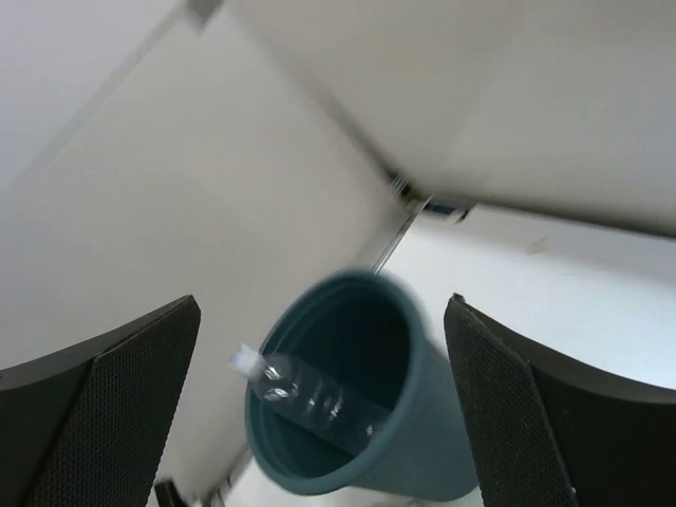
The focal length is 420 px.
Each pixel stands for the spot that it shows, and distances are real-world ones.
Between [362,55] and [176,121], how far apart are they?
0.943 ft

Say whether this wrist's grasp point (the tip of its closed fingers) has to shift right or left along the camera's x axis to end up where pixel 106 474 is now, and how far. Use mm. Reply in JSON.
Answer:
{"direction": "left", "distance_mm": 46}

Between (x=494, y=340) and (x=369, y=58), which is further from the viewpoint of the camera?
(x=369, y=58)

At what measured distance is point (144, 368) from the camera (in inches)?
4.29

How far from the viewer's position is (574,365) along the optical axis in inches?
3.48

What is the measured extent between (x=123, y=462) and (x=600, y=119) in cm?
49.8

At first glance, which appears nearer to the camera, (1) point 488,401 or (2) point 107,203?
(1) point 488,401

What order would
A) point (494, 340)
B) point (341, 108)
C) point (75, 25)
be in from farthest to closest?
point (341, 108) → point (75, 25) → point (494, 340)

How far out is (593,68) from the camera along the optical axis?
0.375 m

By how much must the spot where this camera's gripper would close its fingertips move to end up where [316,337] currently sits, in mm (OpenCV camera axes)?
(-22, 82, 377)

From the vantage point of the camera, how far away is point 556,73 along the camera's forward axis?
0.403m

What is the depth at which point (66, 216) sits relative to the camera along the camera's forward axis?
56.4 centimetres

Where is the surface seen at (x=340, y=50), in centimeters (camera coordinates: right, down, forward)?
(0.3, -29.5, 57.8)

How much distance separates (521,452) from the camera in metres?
0.089

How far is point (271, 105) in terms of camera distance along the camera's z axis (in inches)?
26.76

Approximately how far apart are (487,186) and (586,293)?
0.234 m

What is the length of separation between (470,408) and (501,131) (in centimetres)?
49.6

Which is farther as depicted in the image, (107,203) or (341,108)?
(341,108)

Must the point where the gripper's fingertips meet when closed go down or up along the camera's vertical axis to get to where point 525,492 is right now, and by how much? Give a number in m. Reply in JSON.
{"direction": "down", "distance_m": 0.033}

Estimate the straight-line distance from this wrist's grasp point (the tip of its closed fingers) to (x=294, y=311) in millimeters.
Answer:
367

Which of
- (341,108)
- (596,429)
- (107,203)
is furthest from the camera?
(341,108)

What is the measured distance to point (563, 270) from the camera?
0.577m

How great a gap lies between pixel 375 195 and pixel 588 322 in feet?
1.525

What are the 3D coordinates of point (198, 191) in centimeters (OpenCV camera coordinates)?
(-22.3, -10.8, 65.6)

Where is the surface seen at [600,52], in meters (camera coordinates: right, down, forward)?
(0.228, -0.181, 0.356)

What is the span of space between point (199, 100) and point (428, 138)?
1.176ft

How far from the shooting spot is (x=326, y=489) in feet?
1.119
